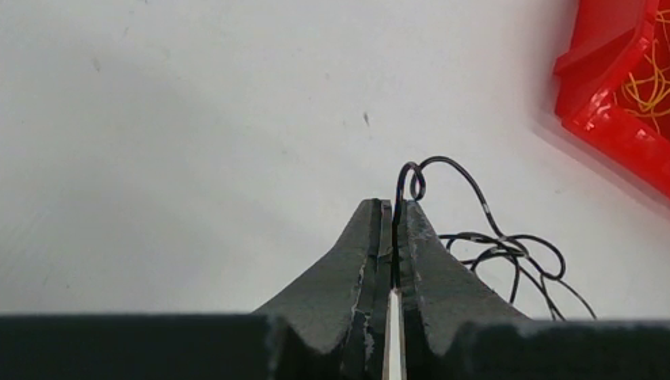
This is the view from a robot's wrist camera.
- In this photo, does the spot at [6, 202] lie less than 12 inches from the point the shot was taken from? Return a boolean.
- True
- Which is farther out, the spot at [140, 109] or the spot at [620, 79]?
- The spot at [620, 79]
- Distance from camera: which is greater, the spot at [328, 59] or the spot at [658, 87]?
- The spot at [658, 87]
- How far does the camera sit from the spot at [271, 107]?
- About 11.5 inches
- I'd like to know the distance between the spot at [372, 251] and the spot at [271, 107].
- About 7.8 inches
